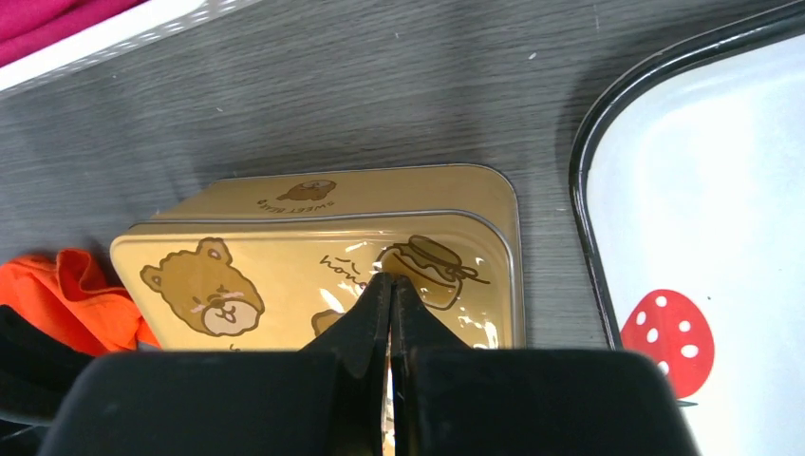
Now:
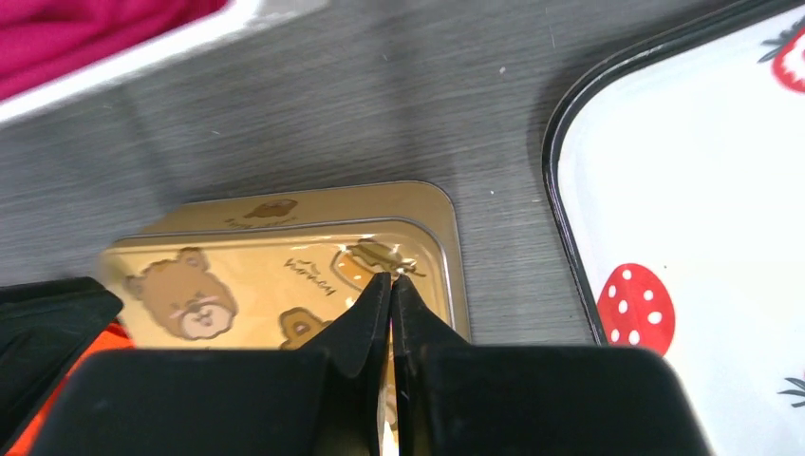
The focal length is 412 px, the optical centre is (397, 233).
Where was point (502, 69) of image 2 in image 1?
[532, 56]
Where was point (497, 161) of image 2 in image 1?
[520, 161]
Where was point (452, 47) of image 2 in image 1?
[474, 27]
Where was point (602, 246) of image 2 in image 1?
[633, 267]
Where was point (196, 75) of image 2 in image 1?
[199, 47]
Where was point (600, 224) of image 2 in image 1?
[634, 243]
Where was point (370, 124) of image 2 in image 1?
[380, 111]
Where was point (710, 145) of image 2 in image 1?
[786, 162]
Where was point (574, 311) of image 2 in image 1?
[596, 332]
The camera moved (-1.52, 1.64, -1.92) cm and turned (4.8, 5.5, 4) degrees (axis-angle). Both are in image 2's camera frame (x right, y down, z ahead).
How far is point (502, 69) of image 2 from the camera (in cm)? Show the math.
Same point in image 1: (532, 56)
Lens distortion: small
Without the rotation = (532, 56) rotated by (-4.8, -5.5, -4) degrees = (475, 92)
Shift in x = 475 − 502 = -27 px
Pixels from centre = 475 − 397 = 78 px
Depth = (focal length × move right − pixels from centre × move ahead) ÷ shift = (412 × (-1.52) − 78 × (-1.92)) ÷ (-27) = (-626.24 − (-149.76)) ÷ (-27) = -476.48 ÷ (-27) = 17.6 cm
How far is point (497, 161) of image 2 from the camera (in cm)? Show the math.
Same point in image 1: (520, 161)
Lens distortion: small
Without the rotation = (520, 161) rotated by (-4.8, -5.5, -4) degrees = (473, 191)
Shift in y = 191 − 161 = 30 px
Pixels from centre = 191 − 233 = -42 px
Depth = (focal length × move down − pixels from centre × move ahead) ÷ shift = (412 × 1.64 − (-42) × (-1.92)) ÷ 30 = (675.68 − 80.64) ÷ 30 = 595.04 ÷ 30 = 19.8 cm
